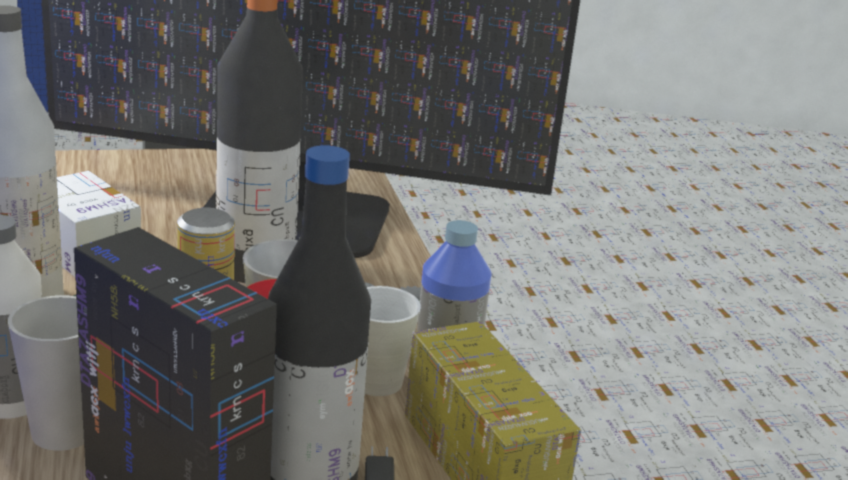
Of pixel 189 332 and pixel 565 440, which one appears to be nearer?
pixel 189 332

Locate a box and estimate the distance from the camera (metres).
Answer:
[171,365], 0.770 metres

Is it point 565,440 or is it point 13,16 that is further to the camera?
point 13,16

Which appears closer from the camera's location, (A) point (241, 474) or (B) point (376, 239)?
(A) point (241, 474)

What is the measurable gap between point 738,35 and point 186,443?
12.931ft

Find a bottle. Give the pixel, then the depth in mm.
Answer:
(259, 131), 1145 mm

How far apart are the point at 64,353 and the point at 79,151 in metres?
0.687

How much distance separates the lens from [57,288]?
1.138 metres

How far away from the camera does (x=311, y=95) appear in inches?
51.32

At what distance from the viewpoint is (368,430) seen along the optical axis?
0.997m

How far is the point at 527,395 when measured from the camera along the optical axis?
2.976 ft

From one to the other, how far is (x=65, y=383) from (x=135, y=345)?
0.459 ft

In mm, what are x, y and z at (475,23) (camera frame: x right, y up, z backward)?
(57, 241, -1241)

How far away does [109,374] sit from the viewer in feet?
2.726

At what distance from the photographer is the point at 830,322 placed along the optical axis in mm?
3024

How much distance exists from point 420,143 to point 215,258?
35.2 centimetres

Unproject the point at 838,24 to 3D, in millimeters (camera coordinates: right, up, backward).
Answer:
(1594, 829, -4295)

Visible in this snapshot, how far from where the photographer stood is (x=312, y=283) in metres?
0.789

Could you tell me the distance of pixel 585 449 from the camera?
240.1 cm
